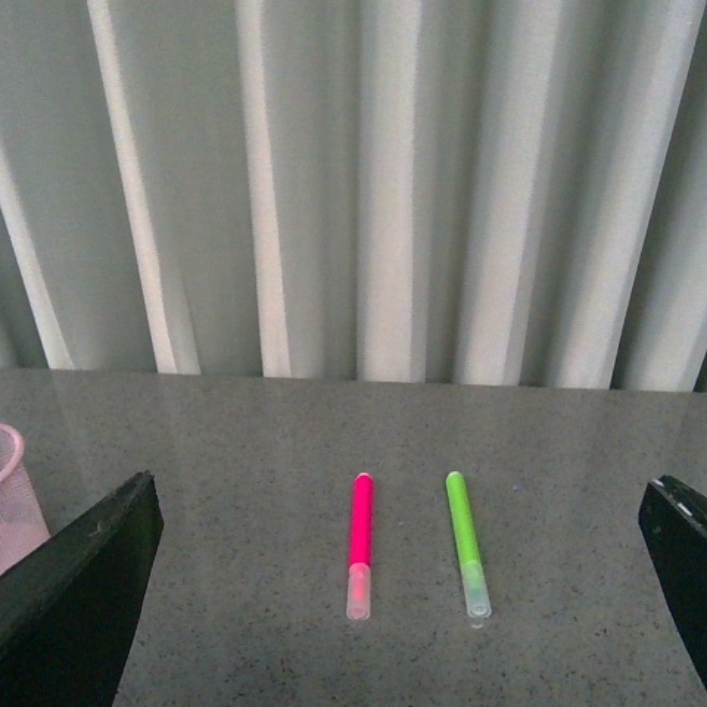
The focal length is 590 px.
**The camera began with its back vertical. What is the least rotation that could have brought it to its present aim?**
Around 28°.

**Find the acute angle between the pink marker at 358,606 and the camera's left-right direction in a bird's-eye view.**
Around 88°.

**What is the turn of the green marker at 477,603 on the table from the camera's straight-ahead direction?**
Around 1°.

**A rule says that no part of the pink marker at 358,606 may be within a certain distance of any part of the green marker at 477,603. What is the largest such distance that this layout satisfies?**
Around 6 centimeters.

